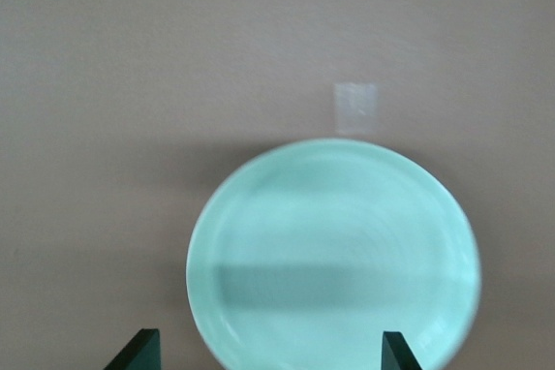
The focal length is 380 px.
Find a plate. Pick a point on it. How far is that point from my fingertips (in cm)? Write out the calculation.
Where the fingertips would meet: at (271, 338), depth ≈ 16.4 cm
Plate: at (333, 272), depth ≈ 25.9 cm
Forward = object depth − fingertip depth = 25.9 − 16.4 = 9.5 cm
Right of the fingertips ≈ 3.7 cm
Down from the fingertips ≈ -1.0 cm
Distance = √(forward² + right² + down²) = √(9.5² + 3.7² + (-1.0)²) = 10.2 cm
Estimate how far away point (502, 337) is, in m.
0.267
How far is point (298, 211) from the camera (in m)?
0.250
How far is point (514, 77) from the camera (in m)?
0.229
